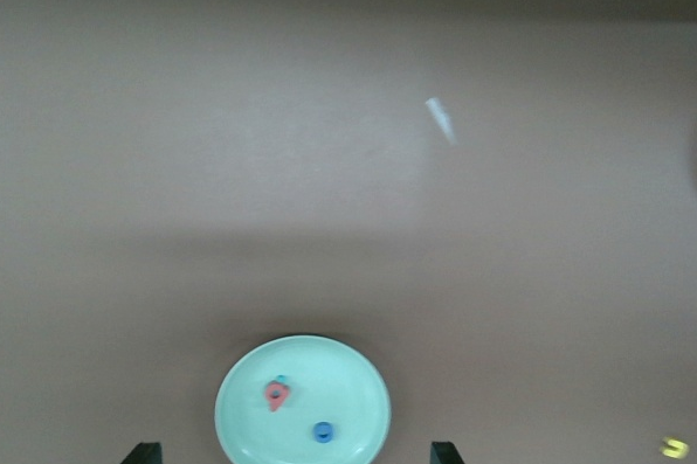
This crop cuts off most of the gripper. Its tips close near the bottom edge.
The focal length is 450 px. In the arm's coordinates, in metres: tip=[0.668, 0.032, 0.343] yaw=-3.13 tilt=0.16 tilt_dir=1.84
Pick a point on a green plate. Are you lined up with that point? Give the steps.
Green plate: at (346, 387)
Spot straight below the gripper: (304, 260)
Offset right in the image ≈ 0.046 m
Offset up in the image ≈ -0.153 m
Image right, in the arm's axes = (cos(yaw), sin(yaw)) = (cos(-3.13), sin(-3.13)) = (-1.000, -0.012)
Image up, in the arm's axes = (-sin(yaw), cos(yaw)) = (0.012, -1.000)
Move = offset right × image right + offset up × image up = 0.046 × (-1.000, -0.012) + (-0.153) × (0.012, -1.000) = (-0.048, 0.152) m
New position = tip + move = (0.668, 0.032) + (-0.048, 0.152) = (0.620, 0.184) m
Length of the move = √((-0.048)² + 0.152²) = 0.159 m
Lined up (within 0.02 m)? 0.159 ≥ 0.02, so no
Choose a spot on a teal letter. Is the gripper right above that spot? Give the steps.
Teal letter: at (281, 378)
Spot straight below the gripper: (304, 260)
Offset right in the image ≈ -0.031 m
Offset up in the image ≈ -0.137 m
Image right, in the arm's axes = (cos(yaw), sin(yaw)) = (cos(-3.13), sin(-3.13)) = (-1.000, -0.012)
Image up, in the arm's axes = (-sin(yaw), cos(yaw)) = (0.012, -1.000)
Move = offset right × image right + offset up × image up = -0.031 × (-1.000, -0.012) + (-0.137) × (0.012, -1.000) = (0.029, 0.137) m
New position = tip + move = (0.668, 0.032) + (0.029, 0.137) = (0.697, 0.169) m
Length of the move = √(0.029² + 0.137²) = 0.140 m
Lined up (within 0.02 m)? 0.140 ≥ 0.02, so no
